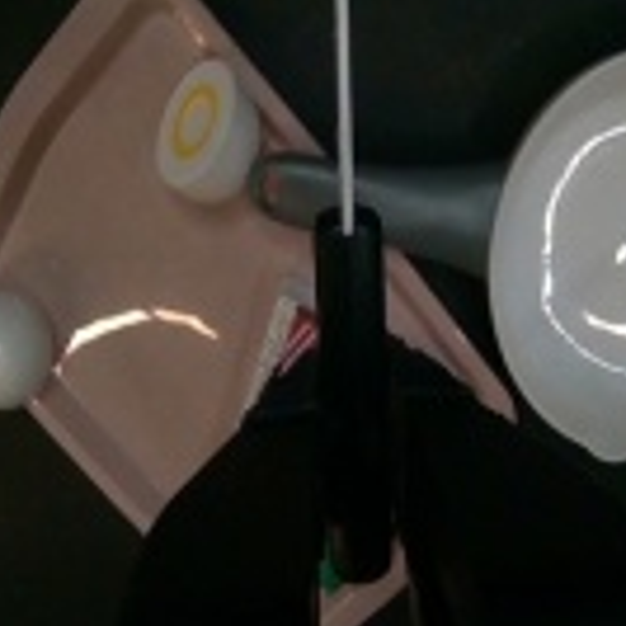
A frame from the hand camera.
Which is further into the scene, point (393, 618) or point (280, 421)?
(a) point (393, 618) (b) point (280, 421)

a

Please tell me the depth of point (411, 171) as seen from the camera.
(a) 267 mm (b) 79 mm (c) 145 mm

a

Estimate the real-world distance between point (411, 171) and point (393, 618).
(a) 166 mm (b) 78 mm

a

